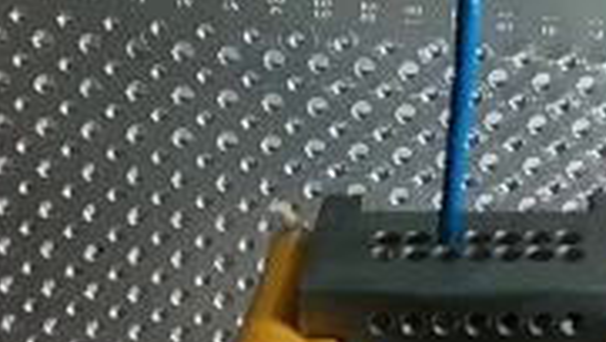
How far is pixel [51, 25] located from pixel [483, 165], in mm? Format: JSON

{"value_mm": 200}

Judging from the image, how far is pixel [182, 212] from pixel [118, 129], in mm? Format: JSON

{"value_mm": 48}

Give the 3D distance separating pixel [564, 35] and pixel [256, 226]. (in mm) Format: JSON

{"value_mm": 168}

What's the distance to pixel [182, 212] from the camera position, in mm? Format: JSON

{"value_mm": 486}

